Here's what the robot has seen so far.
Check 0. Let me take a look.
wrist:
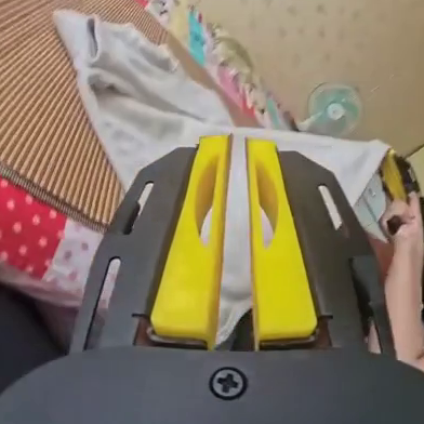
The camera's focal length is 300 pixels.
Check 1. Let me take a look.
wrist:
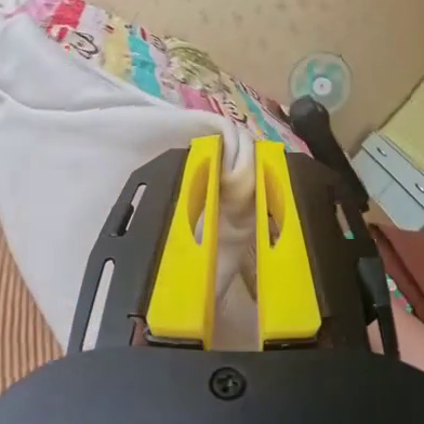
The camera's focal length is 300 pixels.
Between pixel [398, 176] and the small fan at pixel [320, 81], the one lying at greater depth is pixel [398, 176].
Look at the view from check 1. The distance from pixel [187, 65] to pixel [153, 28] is 41.4 cm.
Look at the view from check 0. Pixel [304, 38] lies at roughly 177.0 cm from the camera.
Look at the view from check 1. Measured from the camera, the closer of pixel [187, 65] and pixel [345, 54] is pixel [187, 65].
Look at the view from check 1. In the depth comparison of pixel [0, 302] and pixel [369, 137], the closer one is pixel [0, 302].
